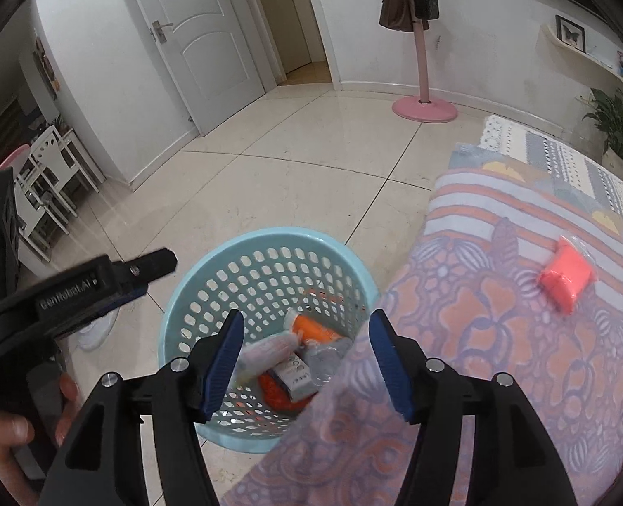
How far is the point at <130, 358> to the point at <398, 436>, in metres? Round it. approx. 0.88 m
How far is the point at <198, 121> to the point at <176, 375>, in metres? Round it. approx. 1.96 m
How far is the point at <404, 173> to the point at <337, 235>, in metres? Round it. approx. 0.37 m
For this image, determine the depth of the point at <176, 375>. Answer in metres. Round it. approx. 0.06 m
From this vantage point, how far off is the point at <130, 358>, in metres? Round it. approx. 0.64 m
